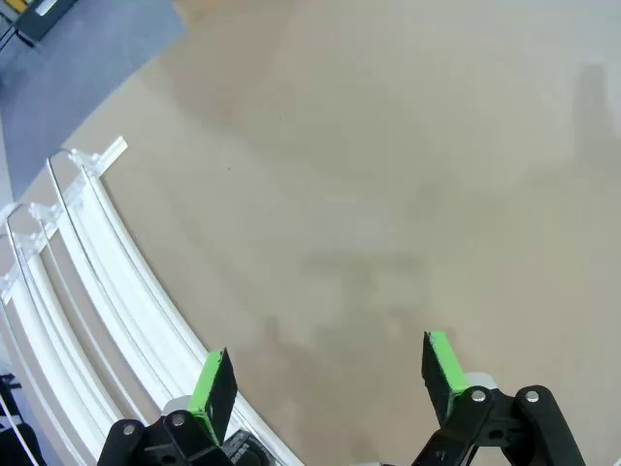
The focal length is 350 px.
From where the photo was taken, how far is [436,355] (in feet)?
0.386

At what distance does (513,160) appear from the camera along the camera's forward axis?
23.8 centimetres

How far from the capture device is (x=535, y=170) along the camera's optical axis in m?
0.235

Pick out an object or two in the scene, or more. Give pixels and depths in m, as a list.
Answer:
- dispenser (88,248): 0.275 m

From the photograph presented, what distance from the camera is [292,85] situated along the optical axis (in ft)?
0.882

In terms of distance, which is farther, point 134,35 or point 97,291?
point 134,35

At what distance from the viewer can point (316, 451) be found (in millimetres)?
232

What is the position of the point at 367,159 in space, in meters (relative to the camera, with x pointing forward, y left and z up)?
(0.253, -0.037, 0.068)

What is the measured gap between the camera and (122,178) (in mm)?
280

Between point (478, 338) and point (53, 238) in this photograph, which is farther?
point (53, 238)

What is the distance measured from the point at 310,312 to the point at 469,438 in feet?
0.576

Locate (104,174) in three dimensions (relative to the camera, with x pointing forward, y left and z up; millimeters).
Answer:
(284, 202, 73)

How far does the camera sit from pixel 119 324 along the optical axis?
261mm

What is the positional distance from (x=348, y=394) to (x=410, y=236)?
121mm

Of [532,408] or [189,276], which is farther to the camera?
[189,276]

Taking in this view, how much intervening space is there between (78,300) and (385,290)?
0.895 ft

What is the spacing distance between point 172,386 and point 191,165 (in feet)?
0.592

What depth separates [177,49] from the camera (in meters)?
0.292
